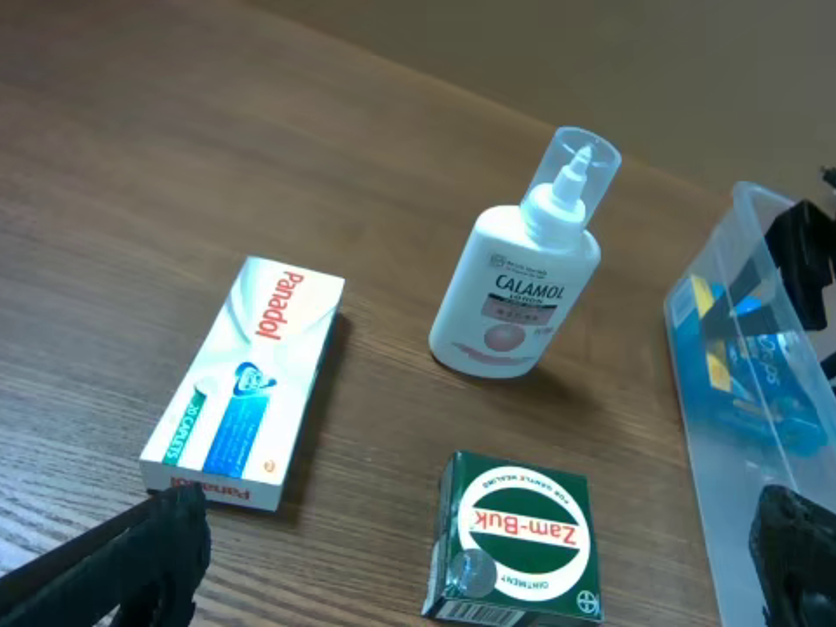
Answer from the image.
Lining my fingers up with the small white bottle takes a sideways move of two centimetres right.
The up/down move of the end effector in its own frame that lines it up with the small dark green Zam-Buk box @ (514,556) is eleven centimetres down.
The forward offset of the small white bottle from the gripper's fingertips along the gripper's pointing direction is seventeen centimetres.
